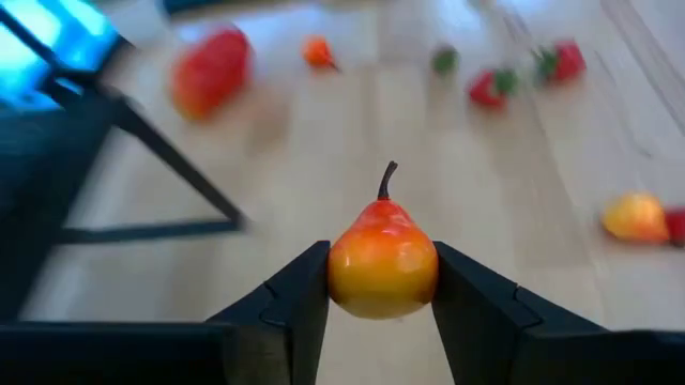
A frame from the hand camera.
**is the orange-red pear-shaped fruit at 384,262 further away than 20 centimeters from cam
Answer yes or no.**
No

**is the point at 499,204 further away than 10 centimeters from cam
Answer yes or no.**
Yes

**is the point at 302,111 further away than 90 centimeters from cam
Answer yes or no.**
No

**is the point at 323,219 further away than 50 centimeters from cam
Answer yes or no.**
No

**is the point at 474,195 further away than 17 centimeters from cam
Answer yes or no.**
Yes

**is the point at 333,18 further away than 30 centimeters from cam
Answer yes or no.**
Yes

